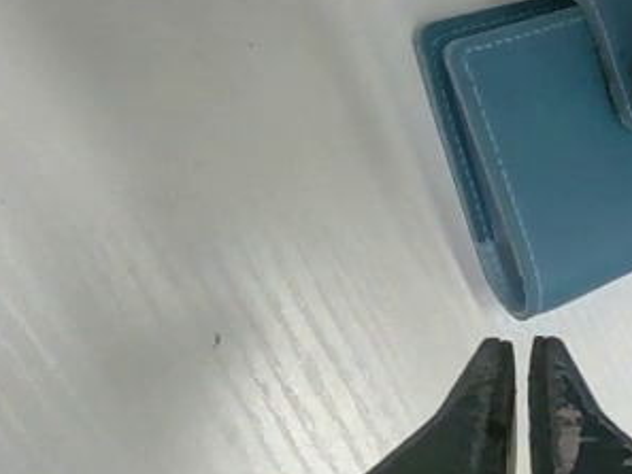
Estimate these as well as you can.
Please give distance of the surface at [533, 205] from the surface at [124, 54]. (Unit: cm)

9.8 centimetres

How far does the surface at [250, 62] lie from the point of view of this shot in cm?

22.3 centimetres

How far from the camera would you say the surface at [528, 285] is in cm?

22.0 centimetres

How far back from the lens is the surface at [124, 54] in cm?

21.4 centimetres

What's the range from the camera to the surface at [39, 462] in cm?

20.6 centimetres

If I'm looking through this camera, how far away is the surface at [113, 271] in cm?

21.2 centimetres

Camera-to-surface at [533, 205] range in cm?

21.9 centimetres

